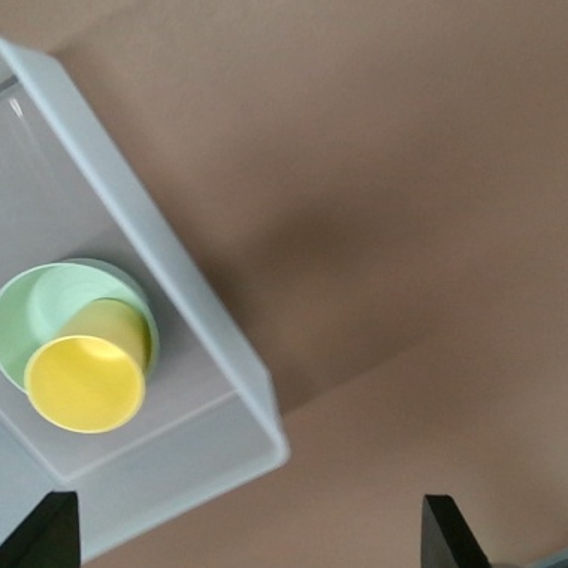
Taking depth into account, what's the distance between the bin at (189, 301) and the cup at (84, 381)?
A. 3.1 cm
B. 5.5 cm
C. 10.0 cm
C
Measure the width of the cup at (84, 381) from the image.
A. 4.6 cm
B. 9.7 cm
B
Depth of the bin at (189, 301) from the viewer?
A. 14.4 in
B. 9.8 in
A
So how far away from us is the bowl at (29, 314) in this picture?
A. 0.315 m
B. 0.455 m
B
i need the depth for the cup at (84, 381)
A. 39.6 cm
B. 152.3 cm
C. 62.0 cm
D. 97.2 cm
A
